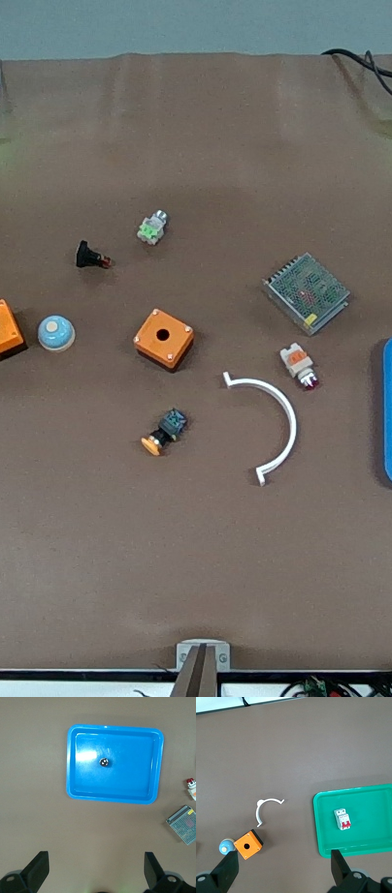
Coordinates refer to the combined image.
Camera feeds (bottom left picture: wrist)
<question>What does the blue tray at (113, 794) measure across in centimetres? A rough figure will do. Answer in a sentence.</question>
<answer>For the blue tray at (113, 794), the width is 33cm.</answer>
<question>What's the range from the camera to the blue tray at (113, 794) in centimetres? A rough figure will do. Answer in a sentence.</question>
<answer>From the lens, the blue tray at (113, 794) is about 63cm away.</answer>
